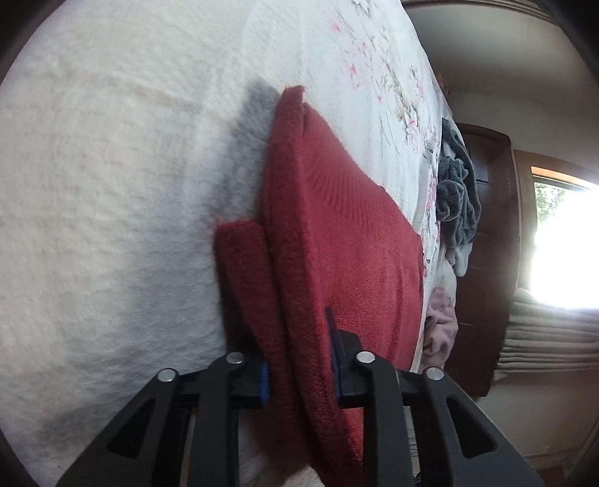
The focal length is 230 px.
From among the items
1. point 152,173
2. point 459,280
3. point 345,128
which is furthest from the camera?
point 459,280

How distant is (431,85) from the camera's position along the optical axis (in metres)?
0.65

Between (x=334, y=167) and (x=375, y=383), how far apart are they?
13.7 cm

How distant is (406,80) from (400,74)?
40mm

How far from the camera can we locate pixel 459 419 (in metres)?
0.04

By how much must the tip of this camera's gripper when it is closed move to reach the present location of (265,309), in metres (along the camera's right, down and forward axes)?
(-0.013, -0.014, -0.043)

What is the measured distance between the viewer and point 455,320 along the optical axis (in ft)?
2.71

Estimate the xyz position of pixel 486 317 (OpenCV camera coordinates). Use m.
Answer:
(1.106, 0.365, 0.970)

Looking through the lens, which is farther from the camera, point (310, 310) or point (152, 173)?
point (310, 310)

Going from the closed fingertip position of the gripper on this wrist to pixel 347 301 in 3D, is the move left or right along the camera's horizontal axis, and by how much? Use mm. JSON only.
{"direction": "right", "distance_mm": 35}

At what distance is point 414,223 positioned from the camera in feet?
1.34

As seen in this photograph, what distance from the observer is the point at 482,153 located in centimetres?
104.2

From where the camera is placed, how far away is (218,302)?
8.9 cm

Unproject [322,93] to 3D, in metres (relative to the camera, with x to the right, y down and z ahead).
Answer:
(0.018, -0.123, 0.142)

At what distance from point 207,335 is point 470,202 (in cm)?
109.9

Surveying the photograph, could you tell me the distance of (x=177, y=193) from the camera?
0.07 m

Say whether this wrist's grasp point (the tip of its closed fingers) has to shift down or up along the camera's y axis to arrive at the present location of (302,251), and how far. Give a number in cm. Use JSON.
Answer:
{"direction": "up", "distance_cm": 3.6}

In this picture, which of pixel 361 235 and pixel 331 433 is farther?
pixel 361 235

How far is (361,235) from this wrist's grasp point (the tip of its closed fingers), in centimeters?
8.4

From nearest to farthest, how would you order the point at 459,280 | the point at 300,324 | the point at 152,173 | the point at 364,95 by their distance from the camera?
the point at 152,173 → the point at 300,324 → the point at 364,95 → the point at 459,280

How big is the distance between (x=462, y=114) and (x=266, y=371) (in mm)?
1993

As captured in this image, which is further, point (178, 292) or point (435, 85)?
point (435, 85)

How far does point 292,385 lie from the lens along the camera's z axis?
0.08 m

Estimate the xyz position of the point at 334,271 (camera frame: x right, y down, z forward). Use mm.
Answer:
(23, 10, 144)

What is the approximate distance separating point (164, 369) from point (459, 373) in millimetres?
1527

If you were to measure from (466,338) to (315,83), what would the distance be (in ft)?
4.71

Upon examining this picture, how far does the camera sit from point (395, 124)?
0.30m
